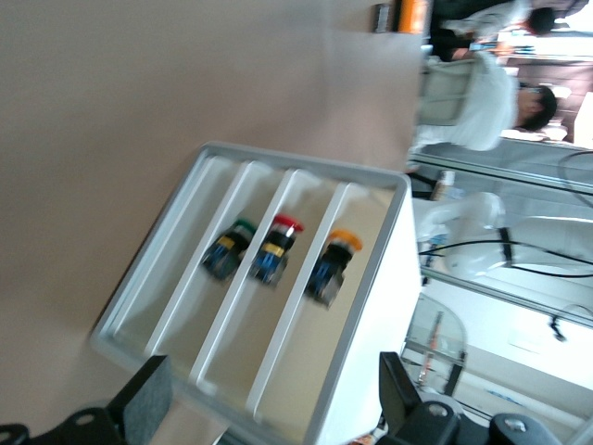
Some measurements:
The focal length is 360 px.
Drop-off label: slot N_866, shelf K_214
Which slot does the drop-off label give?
N_866

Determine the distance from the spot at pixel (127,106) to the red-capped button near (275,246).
About 220 mm.

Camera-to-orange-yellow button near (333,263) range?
About 365 mm.

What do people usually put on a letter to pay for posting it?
A postage stamp

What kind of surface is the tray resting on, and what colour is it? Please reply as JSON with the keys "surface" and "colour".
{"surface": "tabletop", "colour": "brownish beige"}

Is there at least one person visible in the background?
Yes, there is a person in a white top in the background.

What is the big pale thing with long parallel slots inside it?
It is a tray divided into long compartments.

